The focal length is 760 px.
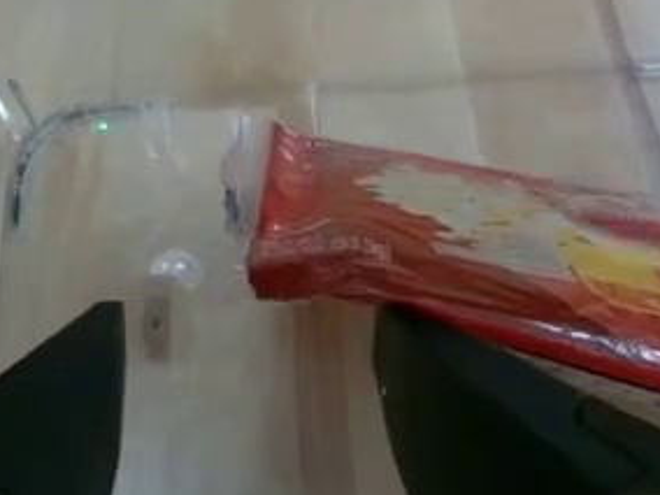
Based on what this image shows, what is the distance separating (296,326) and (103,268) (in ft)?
0.178

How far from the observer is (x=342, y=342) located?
19.7 cm

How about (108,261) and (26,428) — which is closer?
(26,428)

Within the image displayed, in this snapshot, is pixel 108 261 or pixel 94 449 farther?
pixel 108 261

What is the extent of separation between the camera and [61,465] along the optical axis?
7.0 centimetres

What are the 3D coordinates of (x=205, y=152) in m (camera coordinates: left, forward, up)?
(0.036, 0.217, 0.028)

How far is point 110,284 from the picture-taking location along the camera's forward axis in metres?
0.198

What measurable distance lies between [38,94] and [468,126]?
0.129 meters

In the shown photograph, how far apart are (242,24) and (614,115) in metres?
0.113

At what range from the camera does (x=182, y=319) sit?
19.6 cm

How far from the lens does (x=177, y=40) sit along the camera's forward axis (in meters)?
0.234

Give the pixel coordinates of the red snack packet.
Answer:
(572, 277)

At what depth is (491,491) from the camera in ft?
0.260

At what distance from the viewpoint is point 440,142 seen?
224mm

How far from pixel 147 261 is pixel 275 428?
56 millimetres

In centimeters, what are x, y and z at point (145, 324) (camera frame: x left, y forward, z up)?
(4.8, 19.5, -2.0)

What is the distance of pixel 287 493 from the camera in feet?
0.592

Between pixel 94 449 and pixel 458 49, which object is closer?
pixel 94 449
